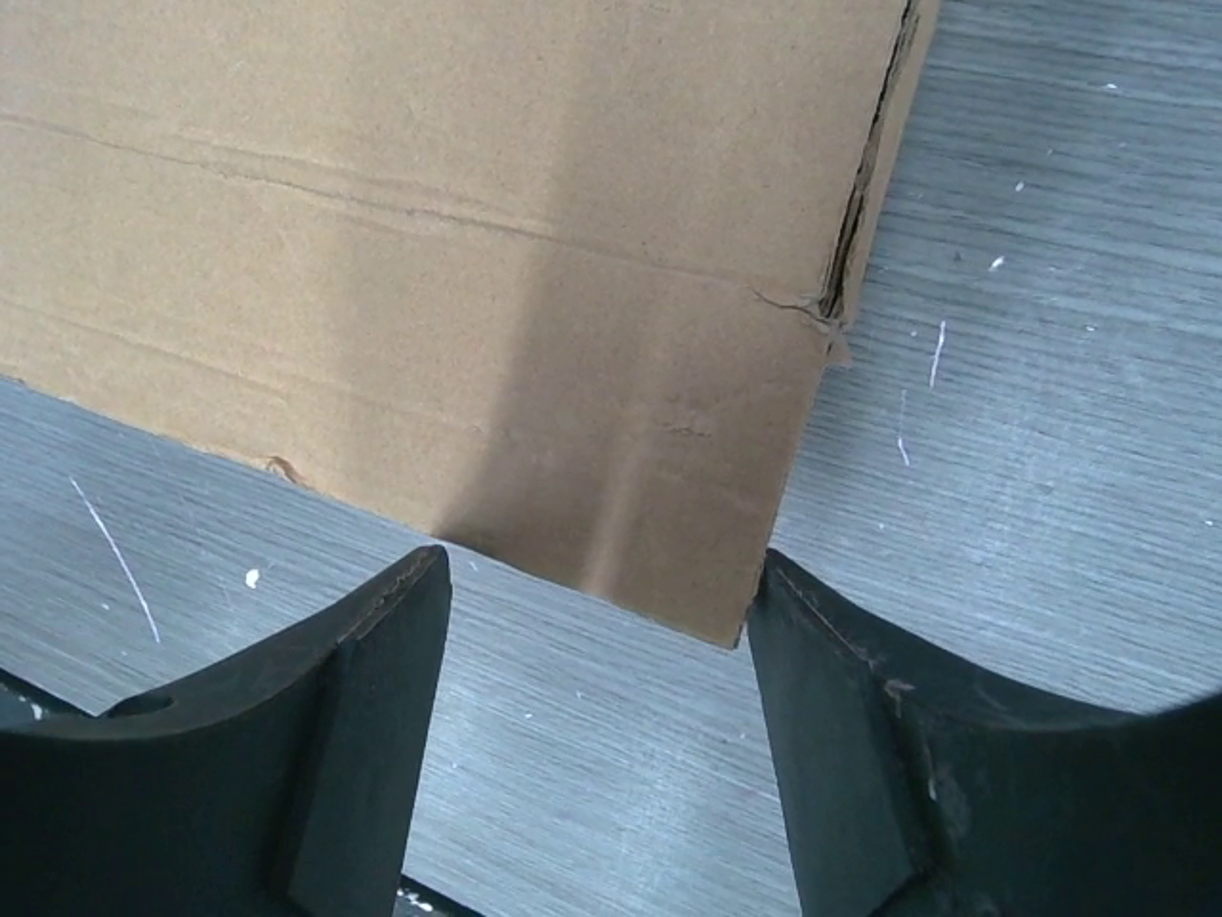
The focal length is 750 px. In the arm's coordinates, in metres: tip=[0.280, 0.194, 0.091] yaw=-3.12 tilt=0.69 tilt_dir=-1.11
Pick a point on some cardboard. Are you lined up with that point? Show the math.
Cardboard: pixel (485, 268)
Where the gripper would land if lowered straight down: (589, 557)
Gap right in the image ≈ -0.018 m
Gap up in the image ≈ 0.055 m
Image right, in the arm's axes = (cos(yaw), sin(yaw)) = (cos(-3.12), sin(-3.12)) = (-1.000, -0.022)
Image up, in the arm's axes = (-sin(yaw), cos(yaw)) = (0.022, -1.000)
Move = gap right · image right + gap up · image up = -0.018 · (-1.000, -0.022) + 0.055 · (0.022, -1.000) = (0.019, -0.055) m
Target = tip + move = (0.280, 0.194) + (0.019, -0.055) = (0.299, 0.139) m
Length of the move = √(0.019² + (-0.055)²) = 0.058 m
Lined up (within 0.02 m)? 0.058 ≥ 0.02, so no
